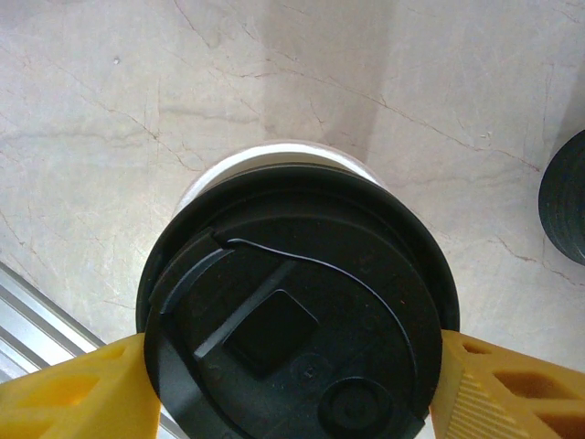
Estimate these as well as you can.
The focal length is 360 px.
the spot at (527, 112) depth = 20.4 centimeters.
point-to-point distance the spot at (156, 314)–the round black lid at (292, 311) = 3.1 centimeters.
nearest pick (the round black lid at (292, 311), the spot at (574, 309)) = The round black lid at (292, 311).
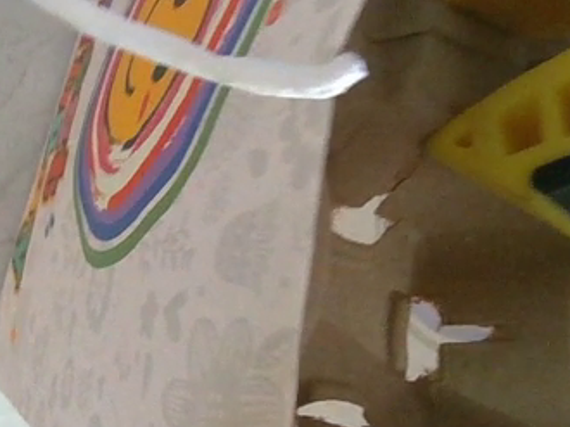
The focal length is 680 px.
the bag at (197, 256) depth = 11.7 centimeters.
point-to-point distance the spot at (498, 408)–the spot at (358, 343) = 3.5 centimeters.
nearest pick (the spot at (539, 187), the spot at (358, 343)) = The spot at (539, 187).
